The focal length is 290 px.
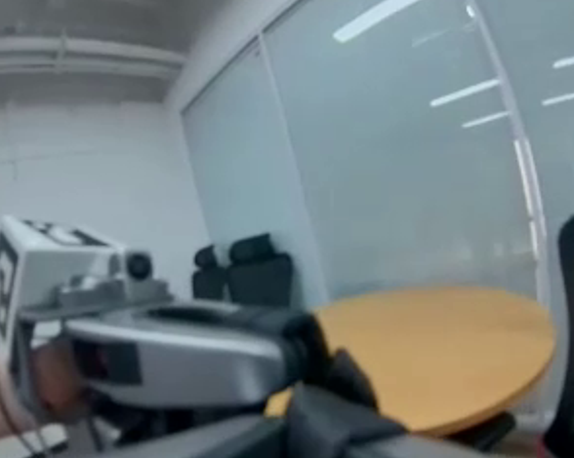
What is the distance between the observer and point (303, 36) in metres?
1.490

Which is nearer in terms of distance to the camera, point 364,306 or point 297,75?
point 364,306

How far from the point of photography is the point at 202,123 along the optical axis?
222.6cm

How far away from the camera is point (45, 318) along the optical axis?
120 mm

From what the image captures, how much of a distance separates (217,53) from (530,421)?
9.284 ft

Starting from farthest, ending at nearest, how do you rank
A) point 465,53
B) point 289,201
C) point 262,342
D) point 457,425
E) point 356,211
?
point 289,201 → point 356,211 → point 465,53 → point 457,425 → point 262,342

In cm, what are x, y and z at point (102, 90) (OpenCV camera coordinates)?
(-157.4, -124.1, 226.3)

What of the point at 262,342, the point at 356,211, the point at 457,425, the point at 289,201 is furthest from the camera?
the point at 289,201

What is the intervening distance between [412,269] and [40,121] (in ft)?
9.150

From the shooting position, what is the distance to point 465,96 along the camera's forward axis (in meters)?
1.019

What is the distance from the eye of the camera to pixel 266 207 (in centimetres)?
185.1

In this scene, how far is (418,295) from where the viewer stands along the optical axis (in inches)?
44.38

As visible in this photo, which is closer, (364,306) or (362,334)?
(362,334)

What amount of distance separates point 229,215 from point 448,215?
4.834 feet

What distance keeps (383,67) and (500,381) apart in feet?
4.199

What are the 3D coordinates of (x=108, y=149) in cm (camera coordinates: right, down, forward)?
(-143.0, -68.1, 218.9)

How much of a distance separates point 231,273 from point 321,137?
3.333 ft

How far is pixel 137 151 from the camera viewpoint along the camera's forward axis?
2314 millimetres

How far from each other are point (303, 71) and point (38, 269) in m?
1.650

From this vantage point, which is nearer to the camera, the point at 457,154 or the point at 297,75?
the point at 457,154

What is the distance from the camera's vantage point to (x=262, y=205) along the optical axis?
1.874m

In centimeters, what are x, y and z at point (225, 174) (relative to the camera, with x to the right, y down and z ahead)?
(-43.6, -39.5, 209.8)

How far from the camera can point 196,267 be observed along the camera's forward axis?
7.602ft
